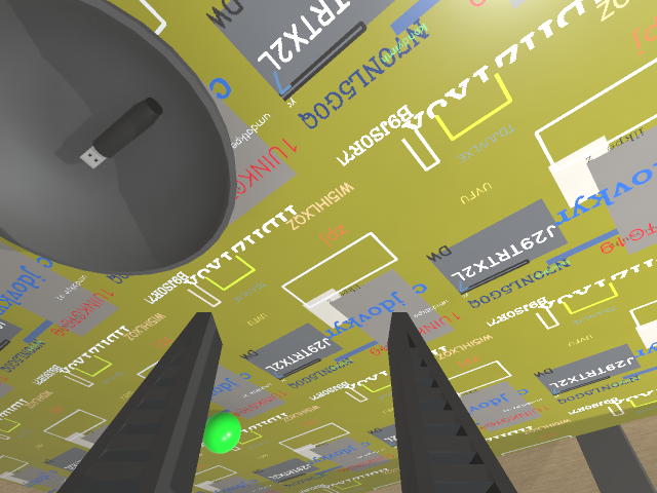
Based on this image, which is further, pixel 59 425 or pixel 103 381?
pixel 59 425

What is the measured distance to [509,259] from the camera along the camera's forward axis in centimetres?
26.5

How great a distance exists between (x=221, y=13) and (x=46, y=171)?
0.127m

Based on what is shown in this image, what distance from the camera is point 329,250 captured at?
0.857 feet

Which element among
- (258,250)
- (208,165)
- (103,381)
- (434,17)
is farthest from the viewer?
(103,381)

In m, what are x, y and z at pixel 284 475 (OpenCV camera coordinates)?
(-0.056, 0.292, 0.515)

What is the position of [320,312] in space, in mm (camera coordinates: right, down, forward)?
(-6, 50, 303)

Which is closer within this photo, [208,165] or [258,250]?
[208,165]

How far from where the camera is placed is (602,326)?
30.9 centimetres

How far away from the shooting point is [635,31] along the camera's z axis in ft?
0.575

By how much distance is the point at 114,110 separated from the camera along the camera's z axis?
197 mm

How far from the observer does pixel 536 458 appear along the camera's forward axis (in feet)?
6.466

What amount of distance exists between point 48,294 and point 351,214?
0.752ft

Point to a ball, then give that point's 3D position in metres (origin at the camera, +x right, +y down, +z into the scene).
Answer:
[222,432], at (-0.100, 0.175, 0.379)

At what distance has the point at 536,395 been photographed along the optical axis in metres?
0.379

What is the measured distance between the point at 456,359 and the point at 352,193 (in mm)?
192

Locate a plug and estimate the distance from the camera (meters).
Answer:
[123,131], 0.192 meters

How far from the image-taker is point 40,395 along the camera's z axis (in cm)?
38.9

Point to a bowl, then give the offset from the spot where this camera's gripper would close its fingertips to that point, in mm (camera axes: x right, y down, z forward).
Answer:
[69,106], offset (-118, -93, 74)

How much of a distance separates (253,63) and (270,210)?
83mm
